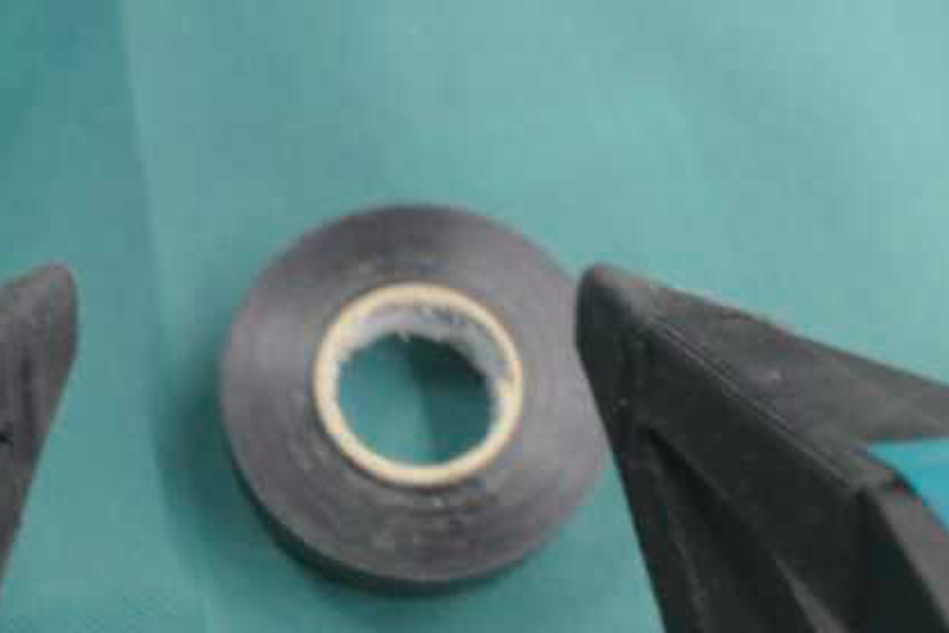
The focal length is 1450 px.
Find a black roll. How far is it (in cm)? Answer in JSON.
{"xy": [284, 409], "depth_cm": 25.3}
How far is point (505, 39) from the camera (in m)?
0.304
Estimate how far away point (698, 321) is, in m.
0.135
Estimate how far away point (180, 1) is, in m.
0.297
